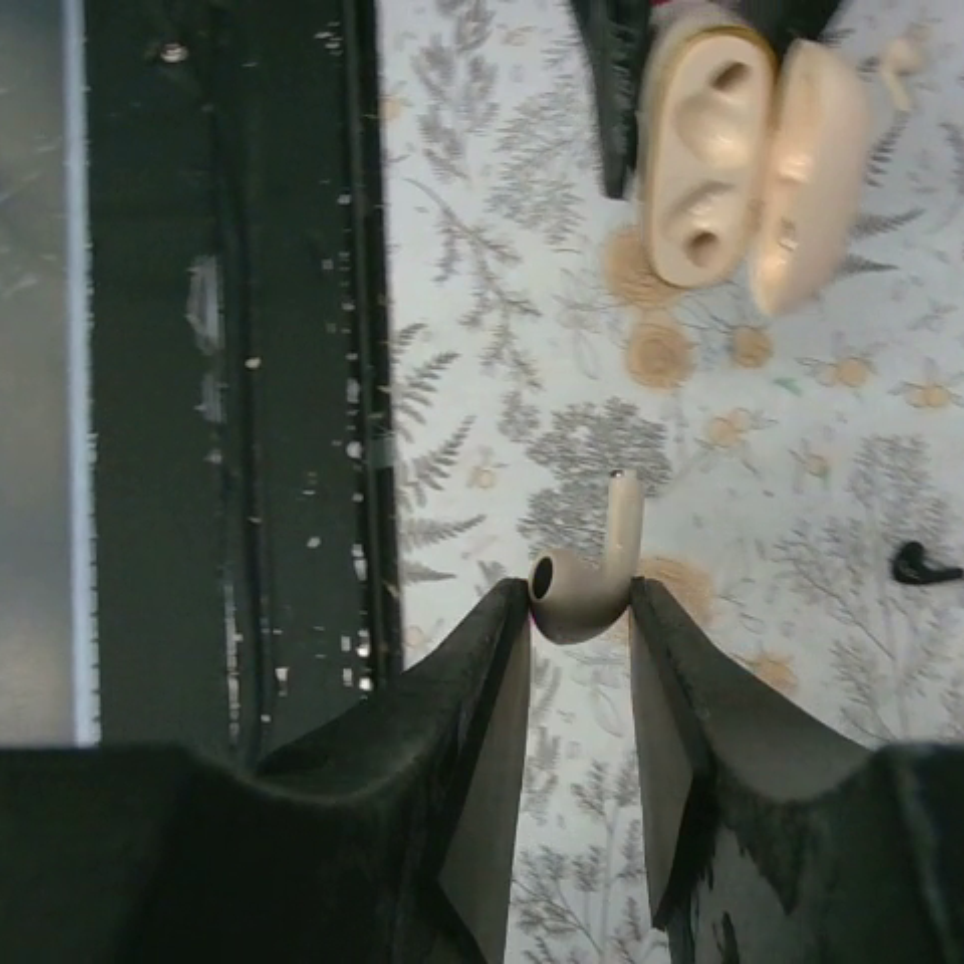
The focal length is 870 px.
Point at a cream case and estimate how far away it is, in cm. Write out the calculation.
Position in the image: (756, 131)
Opposite edges: (641, 130), (861, 195)
Span in pixels = √((861 - 641)² + (195 - 130)²) = 229 px
Actual span ≈ 4.4 cm
Distance = focal length · actual span / span in pixels = 870 · 4.4 / 229 = 16.7 cm
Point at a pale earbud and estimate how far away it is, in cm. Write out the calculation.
Position in the image: (579, 591)
Opposite edges: (541, 629), (642, 515)
Span in pixels = √((642 - 541)² + (629 - 515)²) = 152 px
Actual span ≈ 2.7 cm
Distance = focal length · actual span / span in pixels = 870 · 2.7 / 152 = 15.5 cm
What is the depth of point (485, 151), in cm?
38.7
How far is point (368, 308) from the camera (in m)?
0.383
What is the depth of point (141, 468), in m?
0.378
